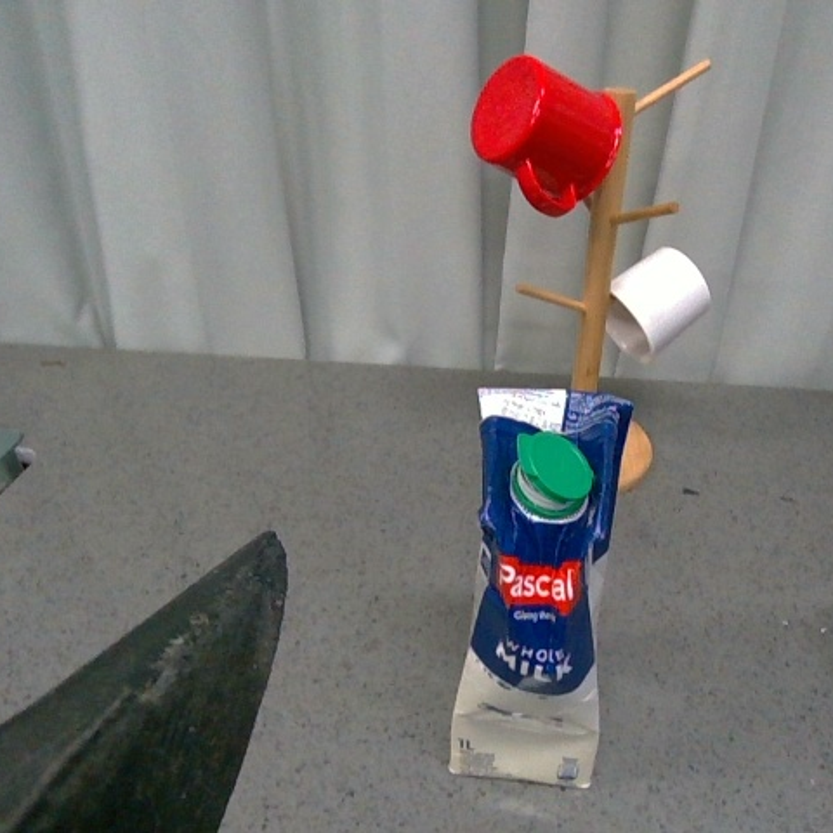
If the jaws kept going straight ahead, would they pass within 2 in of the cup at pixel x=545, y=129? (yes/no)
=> Yes.
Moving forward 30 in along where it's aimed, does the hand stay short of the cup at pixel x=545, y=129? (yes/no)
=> No.
